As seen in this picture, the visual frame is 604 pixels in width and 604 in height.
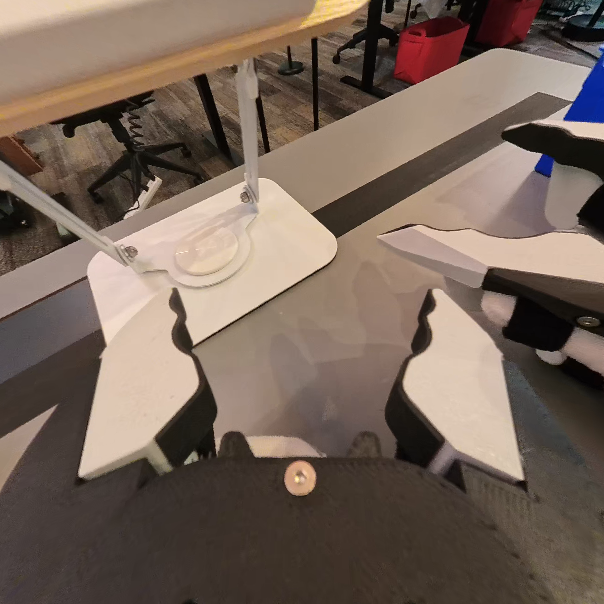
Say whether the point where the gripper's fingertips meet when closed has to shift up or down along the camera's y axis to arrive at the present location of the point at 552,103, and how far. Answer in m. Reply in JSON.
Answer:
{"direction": "up", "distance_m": 0.268}

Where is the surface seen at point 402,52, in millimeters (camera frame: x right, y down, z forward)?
(764, -1900, 1932)

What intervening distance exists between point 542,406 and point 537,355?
162 mm

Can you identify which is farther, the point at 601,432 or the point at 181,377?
the point at 601,432

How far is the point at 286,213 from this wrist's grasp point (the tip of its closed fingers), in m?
0.16

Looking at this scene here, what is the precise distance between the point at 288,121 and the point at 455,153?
1966 mm

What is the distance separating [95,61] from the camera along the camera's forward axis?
0.325 feet

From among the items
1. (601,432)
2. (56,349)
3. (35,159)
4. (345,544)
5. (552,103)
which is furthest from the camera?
(35,159)

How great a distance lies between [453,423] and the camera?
62mm

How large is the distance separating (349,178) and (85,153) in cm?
245.5

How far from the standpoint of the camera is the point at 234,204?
295 mm

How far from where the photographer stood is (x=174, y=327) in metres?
0.09

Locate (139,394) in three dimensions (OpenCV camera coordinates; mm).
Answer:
(-44, 25, 69)

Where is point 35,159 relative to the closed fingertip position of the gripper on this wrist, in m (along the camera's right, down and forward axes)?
(-1.860, -0.982, 1.625)

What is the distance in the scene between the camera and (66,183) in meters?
1.68

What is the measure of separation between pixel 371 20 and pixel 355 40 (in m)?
0.79

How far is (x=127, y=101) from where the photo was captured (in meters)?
0.99

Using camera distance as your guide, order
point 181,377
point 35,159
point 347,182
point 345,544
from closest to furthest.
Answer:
point 345,544 < point 181,377 < point 347,182 < point 35,159

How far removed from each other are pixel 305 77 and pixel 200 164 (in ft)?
4.67

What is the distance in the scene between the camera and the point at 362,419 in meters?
0.17

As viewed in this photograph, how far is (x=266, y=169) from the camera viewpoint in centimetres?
33.2

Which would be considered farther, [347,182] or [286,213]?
[347,182]

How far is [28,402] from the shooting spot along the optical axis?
19.9 centimetres

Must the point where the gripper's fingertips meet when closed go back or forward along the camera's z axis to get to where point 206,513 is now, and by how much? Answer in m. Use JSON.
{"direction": "back", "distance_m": 0.098}

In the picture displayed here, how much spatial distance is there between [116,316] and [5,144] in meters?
2.41

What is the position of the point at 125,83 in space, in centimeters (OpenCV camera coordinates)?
(-7.7, -9.5, 11.0)
